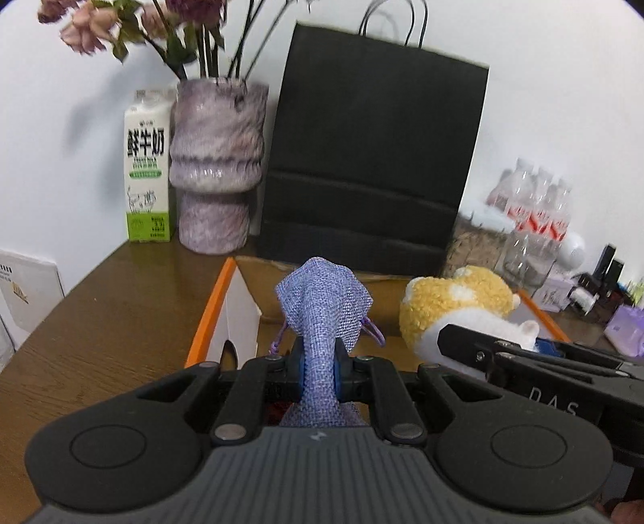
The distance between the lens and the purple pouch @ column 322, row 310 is 152 mm.
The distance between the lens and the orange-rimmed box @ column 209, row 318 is 190 mm.
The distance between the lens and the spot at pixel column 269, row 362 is 97 mm.
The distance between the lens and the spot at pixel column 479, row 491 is 36 mm.
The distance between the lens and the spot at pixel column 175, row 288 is 333 mm.
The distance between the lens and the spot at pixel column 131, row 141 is 340 mm.
